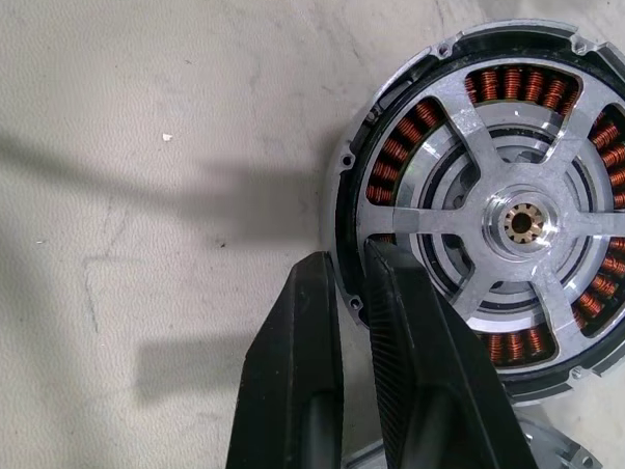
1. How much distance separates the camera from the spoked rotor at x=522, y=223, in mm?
101 mm.
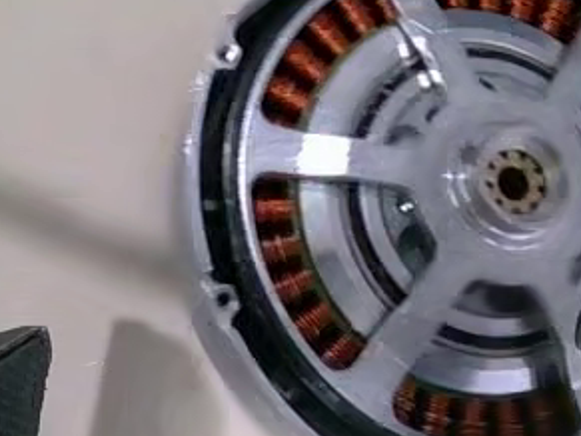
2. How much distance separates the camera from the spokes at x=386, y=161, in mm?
122 mm.
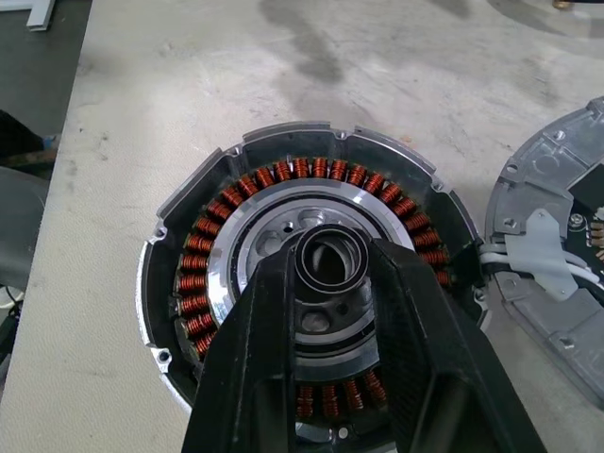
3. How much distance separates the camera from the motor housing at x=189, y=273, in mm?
106 mm.
